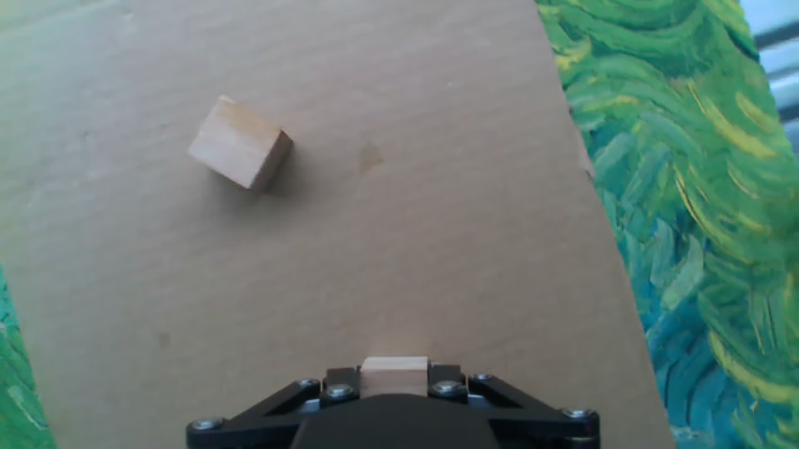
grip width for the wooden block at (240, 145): 4 cm.
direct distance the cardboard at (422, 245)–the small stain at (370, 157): 5 cm.
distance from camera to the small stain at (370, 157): 28 cm.
